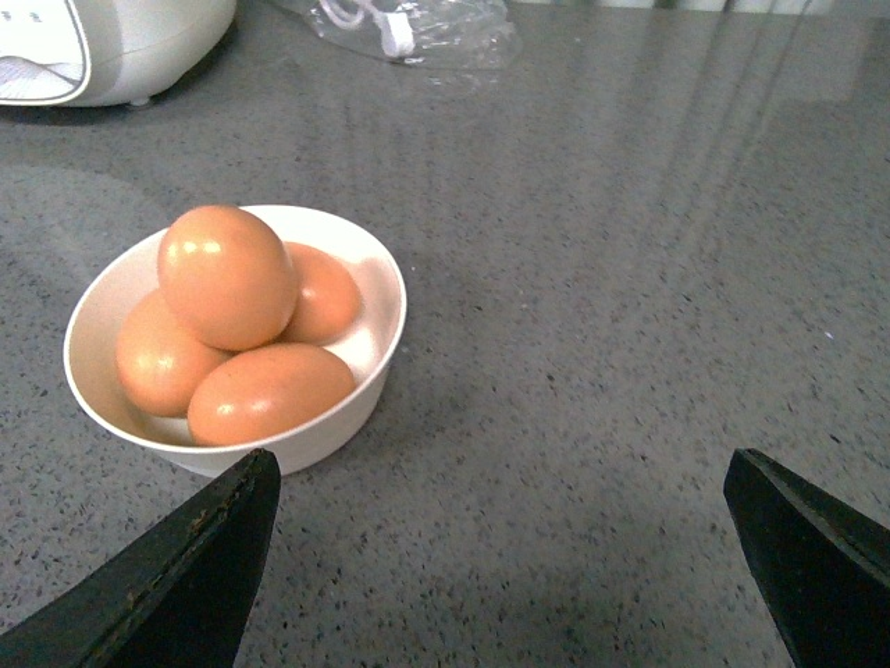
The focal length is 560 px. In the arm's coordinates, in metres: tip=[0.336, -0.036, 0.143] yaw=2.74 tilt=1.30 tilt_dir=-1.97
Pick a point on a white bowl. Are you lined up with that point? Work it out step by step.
White bowl: pixel (351, 407)
Spot straight below the gripper: (466, 640)
Offset right in the image ~ -0.039 m
Offset up in the image ~ 0.055 m
Image right, in the arm's axes = (cos(yaw), sin(yaw)) = (cos(2.74), sin(2.74)) = (-0.920, 0.391)
Image up, in the arm's axes = (-sin(yaw), cos(yaw)) = (-0.391, -0.920)
Move = offset right * image right + offset up * image up = -0.039 * (-0.920, 0.391) + 0.055 * (-0.391, -0.920) = (0.014, -0.066) m
Target = tip + move = (0.336, -0.036) + (0.014, -0.066) = (0.350, -0.102) m
Distance to move = sqrt(0.014**2 + (-0.066)**2) = 0.067 m
Lined up (within 0.02 m)? 0.067 >= 0.02, so no
